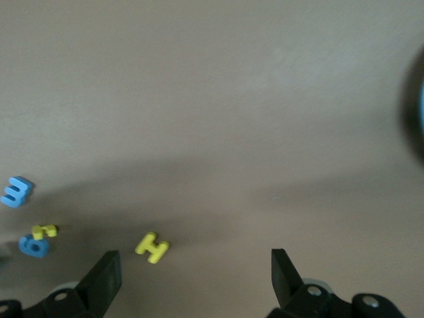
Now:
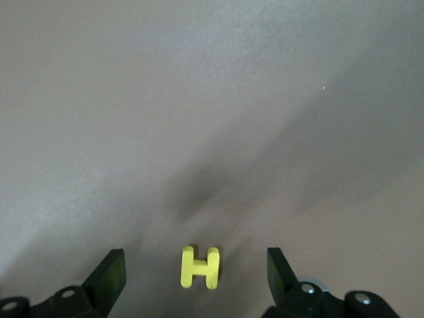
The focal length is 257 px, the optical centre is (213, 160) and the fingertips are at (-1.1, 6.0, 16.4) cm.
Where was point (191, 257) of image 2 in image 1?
[150, 239]
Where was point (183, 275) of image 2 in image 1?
[138, 247]
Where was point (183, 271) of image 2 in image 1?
[138, 245]
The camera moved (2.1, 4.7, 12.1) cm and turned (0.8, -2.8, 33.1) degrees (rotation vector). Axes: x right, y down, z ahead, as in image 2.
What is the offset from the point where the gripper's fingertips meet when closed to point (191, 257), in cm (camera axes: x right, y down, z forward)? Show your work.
Same point in image 1: (150, 239)
Lens distortion: small
With the camera's turn undone = (150, 239) rotated by (-0.8, 2.8, -33.1) degrees = (216, 260)
Disparity in x = 216 - 191 = 25 px
Pixels from centre = 216 - 213 = 3 px
Depth = (focal length * move right - pixels from centre * move ahead) / disparity = (257 * 2.1 - 3 * 12.1) / 25 = (539.7 - 36.3) / 25 = 503.4 / 25 = 20.1 cm
Right of the camera = (x - centre x) * depth / focal length = (191 - 213) * 20.1 / 257 = -1.7 cm
Down from the camera = (y - centre y) * depth / focal length = (257 - 160) * 20.1 / 257 = 7.6 cm
From the fingertips = (right, down, depth) - fingertips = (-1.7, 7.6, 20.1) - (-1.1, 6.0, 16.4) = (-0.6, 1.6, 3.7) cm
Between the fingers? no
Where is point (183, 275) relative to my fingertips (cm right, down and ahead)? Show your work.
Same point in image 1: (138, 247)
Lens distortion: small
With the camera's turn undone = (138, 247) rotated by (-0.8, 2.8, -33.1) degrees = (211, 273)
Disparity in x = 211 - 183 = 28 px
Pixels from centre = 211 - 213 = -2 px
Depth = (focal length * move right - pixels from centre * move ahead) / disparity = (257 * 2.1 - (-2) * 12.1) / 28 = (539.7 - (-24.2)) / 28 = 563.9 / 28 = 20.1 cm
Right of the camera = (x - centre x) * depth / focal length = (183 - 213) * 20.1 / 257 = -2.3 cm
Down from the camera = (y - centre y) * depth / focal length = (275 - 160) * 20.1 / 257 = 9.0 cm
From the fingertips = (right, down, depth) - fingertips = (-2.3, 9.0, 20.1) - (-1.1, 6.0, 16.4) = (-1.2, 3.0, 3.7) cm
Between the fingers? no
